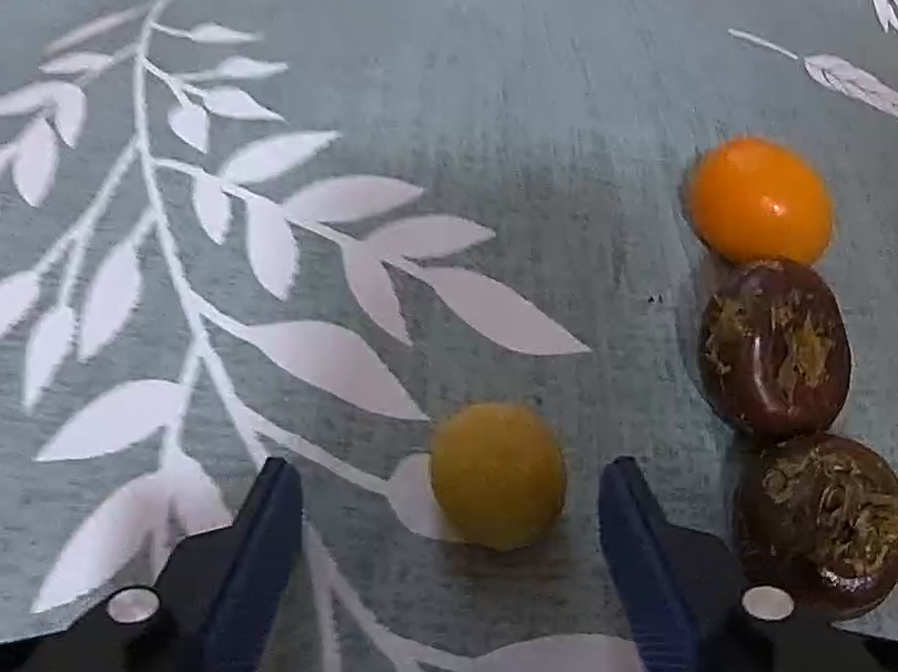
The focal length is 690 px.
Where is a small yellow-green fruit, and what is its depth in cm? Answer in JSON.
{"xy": [497, 475], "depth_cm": 11.9}
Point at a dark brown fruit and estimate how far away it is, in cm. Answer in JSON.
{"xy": [825, 515], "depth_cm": 11.3}
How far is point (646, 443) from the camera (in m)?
0.145
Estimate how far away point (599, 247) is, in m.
0.182
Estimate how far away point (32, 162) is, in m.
0.188
